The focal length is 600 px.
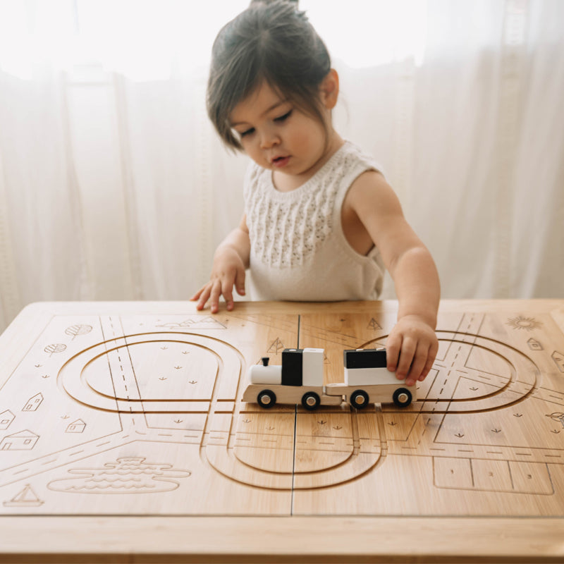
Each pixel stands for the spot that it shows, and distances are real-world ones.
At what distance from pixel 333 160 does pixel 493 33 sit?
798mm

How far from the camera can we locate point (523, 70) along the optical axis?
5.08 feet

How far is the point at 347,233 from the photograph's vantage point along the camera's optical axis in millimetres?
1021

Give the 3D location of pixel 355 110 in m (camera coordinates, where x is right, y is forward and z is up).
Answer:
(0.19, 1.58, 0.45)

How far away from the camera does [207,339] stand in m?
0.84

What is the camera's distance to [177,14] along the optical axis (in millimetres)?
1504

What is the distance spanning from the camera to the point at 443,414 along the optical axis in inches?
25.5

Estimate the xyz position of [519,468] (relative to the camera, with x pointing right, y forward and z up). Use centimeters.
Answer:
(22, 56, -17)

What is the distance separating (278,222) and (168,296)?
0.76 m

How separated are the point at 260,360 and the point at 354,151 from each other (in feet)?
1.42

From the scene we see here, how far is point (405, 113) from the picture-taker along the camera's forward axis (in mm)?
1585

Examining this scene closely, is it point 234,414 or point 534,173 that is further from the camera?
point 534,173

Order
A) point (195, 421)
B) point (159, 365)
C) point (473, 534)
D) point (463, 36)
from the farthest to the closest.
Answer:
point (463, 36)
point (159, 365)
point (195, 421)
point (473, 534)

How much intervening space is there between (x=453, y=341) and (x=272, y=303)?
11.3 inches

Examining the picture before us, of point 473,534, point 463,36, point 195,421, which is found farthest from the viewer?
point 463,36

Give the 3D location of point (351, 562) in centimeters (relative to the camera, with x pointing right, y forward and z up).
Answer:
(6, 48, -22)

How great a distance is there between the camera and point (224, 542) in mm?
486

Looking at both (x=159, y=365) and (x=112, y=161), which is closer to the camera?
(x=159, y=365)

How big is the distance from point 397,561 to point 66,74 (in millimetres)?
1484

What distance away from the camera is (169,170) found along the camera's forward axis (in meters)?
1.64

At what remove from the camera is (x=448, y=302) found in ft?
3.11

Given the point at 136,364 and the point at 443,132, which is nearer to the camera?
the point at 136,364

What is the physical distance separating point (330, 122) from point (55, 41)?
0.90 meters
